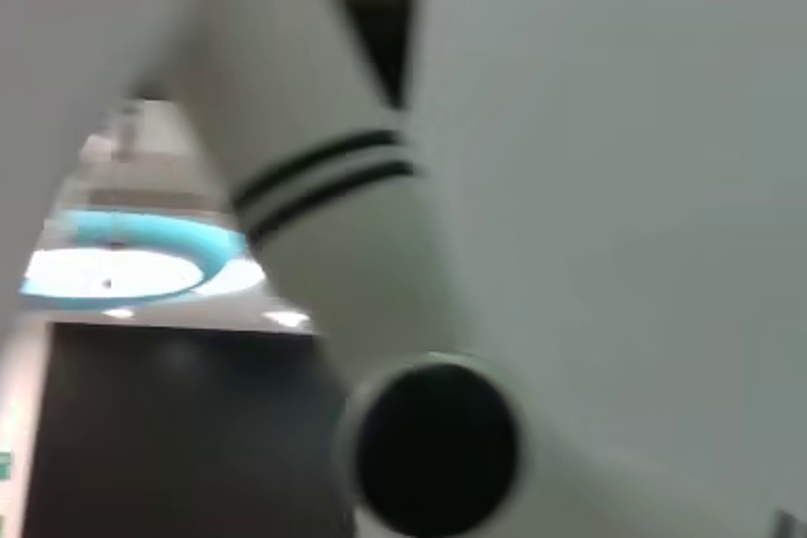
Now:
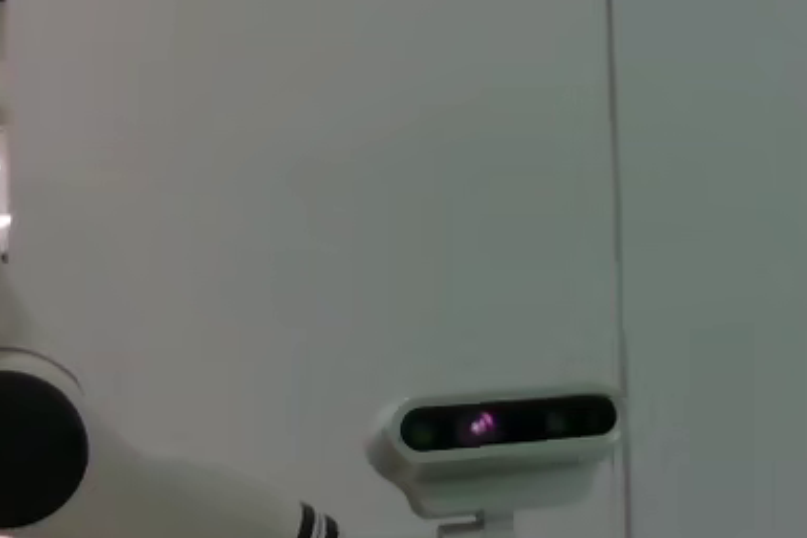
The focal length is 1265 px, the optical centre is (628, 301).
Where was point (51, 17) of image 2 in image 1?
[426, 90]
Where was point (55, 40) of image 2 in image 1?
[428, 112]
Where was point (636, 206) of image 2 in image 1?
out of view
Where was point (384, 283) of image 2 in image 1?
[720, 360]
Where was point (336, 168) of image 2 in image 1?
[679, 240]
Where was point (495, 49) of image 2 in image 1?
out of view
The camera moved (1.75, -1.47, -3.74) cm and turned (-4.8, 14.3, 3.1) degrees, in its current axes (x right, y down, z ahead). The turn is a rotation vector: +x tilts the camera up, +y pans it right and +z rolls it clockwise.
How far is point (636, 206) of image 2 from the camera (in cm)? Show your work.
In image 1: out of view, so can't triangulate
Depth by eye: about 80.3 cm
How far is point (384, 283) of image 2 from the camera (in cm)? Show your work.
In image 1: (720, 360)
Lens distortion: small
Without the rotation = (720, 360) rotated by (4.8, -14.3, -3.1) degrees = (402, 257)
Disparity in y = 257 - 283 = -26 px
Pixels from centre = 257 - 301 = -44 px
Depth = (focal length * move down - pixels from centre * move ahead) / disparity = (1265 * (-1.47) - (-44) * (-3.74)) / (-26) = (-1859.55 - 164.56) / (-26) = -2024.11 / (-26) = 77.9 cm
